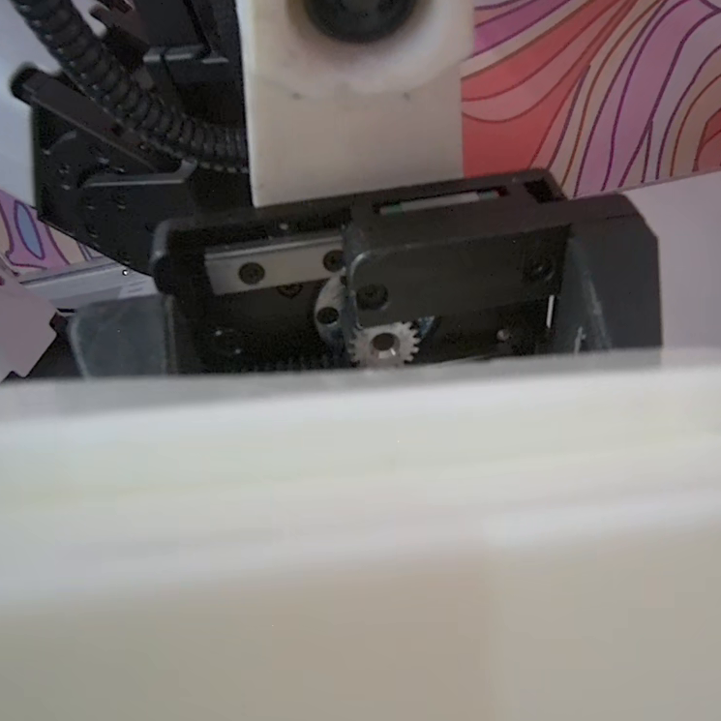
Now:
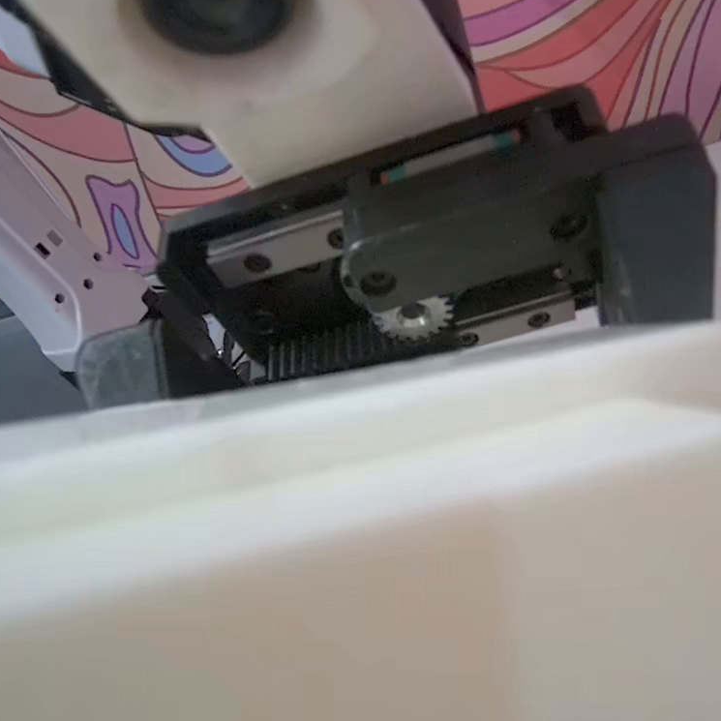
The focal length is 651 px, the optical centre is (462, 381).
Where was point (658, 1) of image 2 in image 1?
[588, 48]
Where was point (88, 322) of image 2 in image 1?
out of view
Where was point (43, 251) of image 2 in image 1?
out of view
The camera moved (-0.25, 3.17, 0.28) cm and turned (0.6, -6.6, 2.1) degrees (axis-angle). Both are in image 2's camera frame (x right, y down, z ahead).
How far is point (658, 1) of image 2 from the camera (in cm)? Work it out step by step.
Match in image 1: (588, 48)
Lens distortion: small, but non-square pixels can throw off triangulation
Depth by eye ≈ 57.3 cm
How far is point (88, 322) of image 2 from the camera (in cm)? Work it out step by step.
Match in image 1: out of view, so can't triangulate
Depth by eye ≈ 38.9 cm
